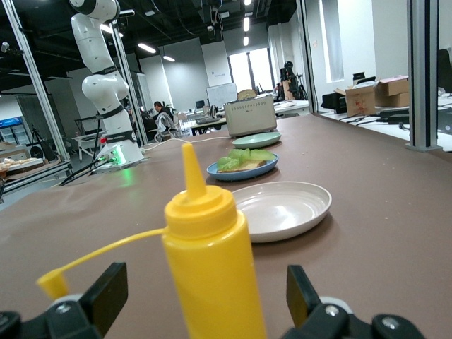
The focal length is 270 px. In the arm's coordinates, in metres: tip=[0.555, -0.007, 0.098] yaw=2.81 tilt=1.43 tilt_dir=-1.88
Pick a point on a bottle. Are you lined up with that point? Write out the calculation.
Bottle: at (206, 240)
Where the gripper would land if lowered straight down: (209, 270)
Gap right in the picture ≈ 0.007 m
Gap up in the picture ≈ -0.024 m, ignoring height (the point only appears above the landing spot because of the viewpoint)
Picture right, in the arm's axes = (cos(yaw), sin(yaw)) = (cos(2.81), sin(2.81)) = (-0.946, 0.326)
Picture up, in the arm's axes = (-sin(yaw), cos(yaw)) = (-0.326, -0.946)
Move = gap right * picture right + gap up * picture up = 0.007 * (-0.946, 0.326) + (-0.024) * (-0.326, -0.946) = (0.001, 0.025) m
Goal = tip + move = (0.555, -0.007) + (0.001, 0.025) = (0.556, 0.018) m
Distance to move = sqrt(0.001^2 + 0.025^2) = 0.025 m
Lined up (within 0.02 m)? 0.025 >= 0.02, so no
